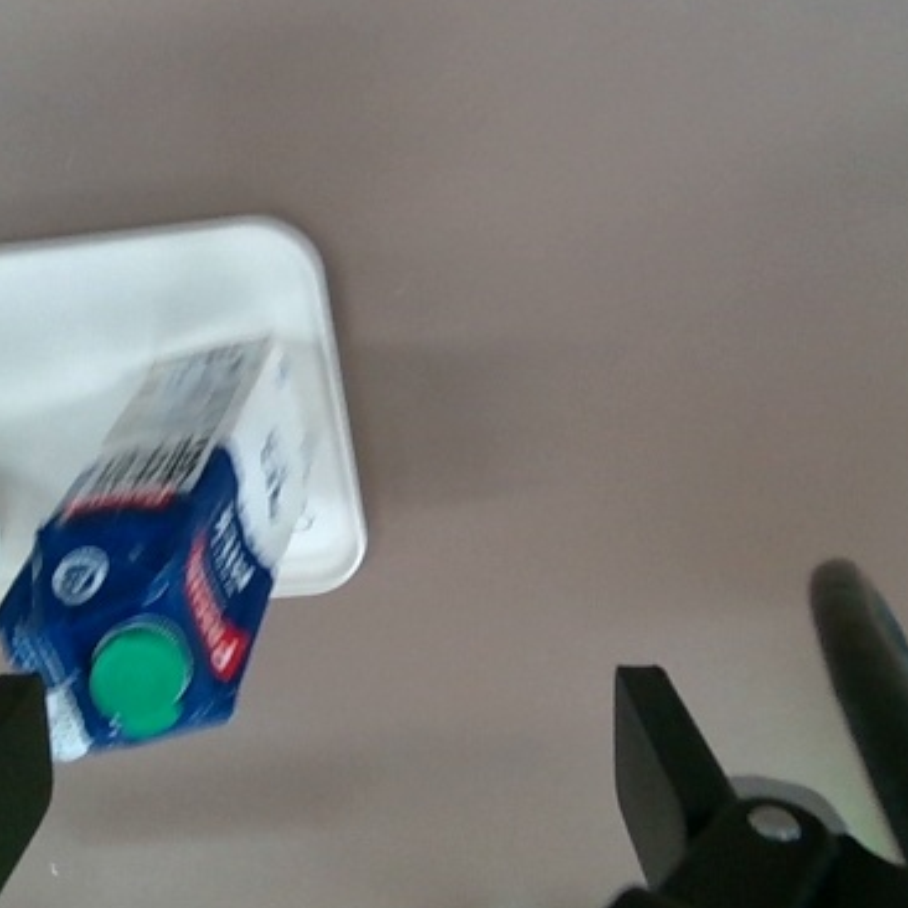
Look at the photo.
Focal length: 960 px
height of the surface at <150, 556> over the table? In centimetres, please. 18.1cm
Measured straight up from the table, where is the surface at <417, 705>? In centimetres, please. 0.0cm
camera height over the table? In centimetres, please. 45.9cm
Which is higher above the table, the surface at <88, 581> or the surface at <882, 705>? the surface at <882, 705>
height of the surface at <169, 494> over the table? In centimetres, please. 14.7cm
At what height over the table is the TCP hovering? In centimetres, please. 33.4cm
